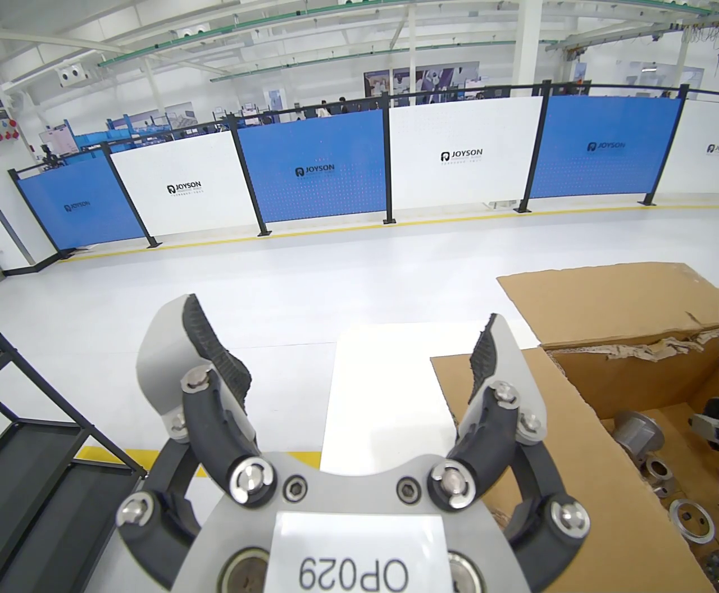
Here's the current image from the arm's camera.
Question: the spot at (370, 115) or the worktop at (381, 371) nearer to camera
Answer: The nearer one is the worktop at (381, 371).

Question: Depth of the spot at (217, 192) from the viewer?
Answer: I'd estimate 9.3 feet.

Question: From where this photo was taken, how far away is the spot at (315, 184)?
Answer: Roughly 9.0 feet.

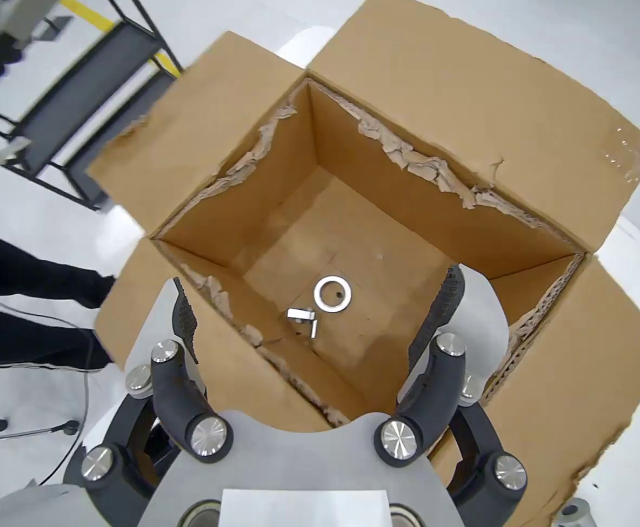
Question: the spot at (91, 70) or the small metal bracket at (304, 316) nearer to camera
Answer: The nearer one is the small metal bracket at (304, 316).

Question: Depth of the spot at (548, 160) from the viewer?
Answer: I'd estimate 0.7 feet.

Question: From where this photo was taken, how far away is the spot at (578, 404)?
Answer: Roughly 0.6 feet.

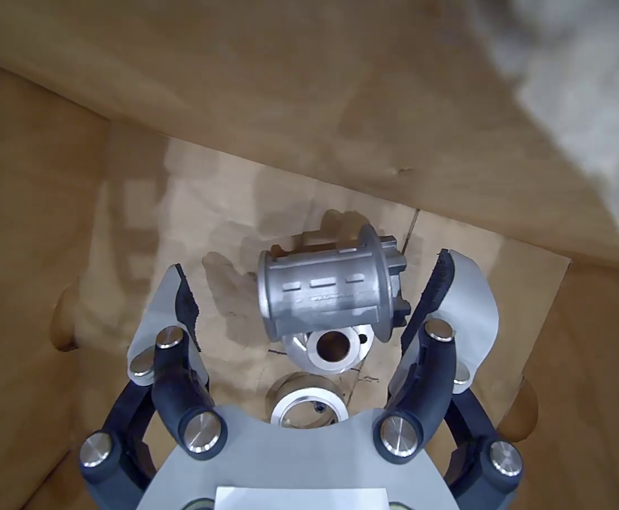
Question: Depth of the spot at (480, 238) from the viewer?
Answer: I'd estimate 2.4 feet.

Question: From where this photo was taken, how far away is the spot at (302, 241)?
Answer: Roughly 2.4 feet.

